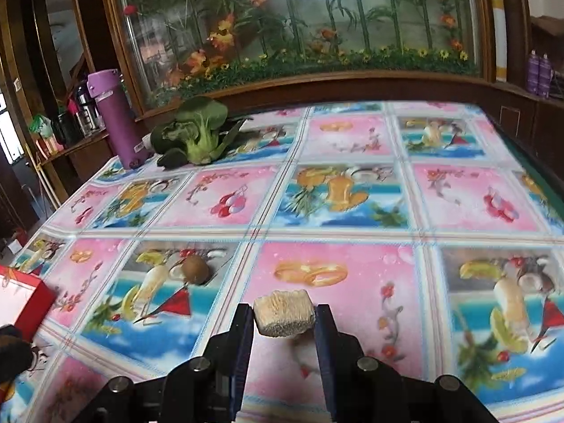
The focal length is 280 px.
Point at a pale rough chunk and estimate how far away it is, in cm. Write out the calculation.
Location: (282, 314)
Edges: (255, 319), (313, 308)
Span in the image = sqrt((313 - 255)^2 + (319 - 308)^2) = 59 px
Real span ≈ 2.6 cm
Distance = focal length * real span / span in the image = 280 * 2.6 / 59 = 12.3 cm
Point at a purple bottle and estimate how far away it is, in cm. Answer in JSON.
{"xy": [104, 85], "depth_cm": 37.2}
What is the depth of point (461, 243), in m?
0.19
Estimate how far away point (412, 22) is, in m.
0.83
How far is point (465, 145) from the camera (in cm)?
31.6
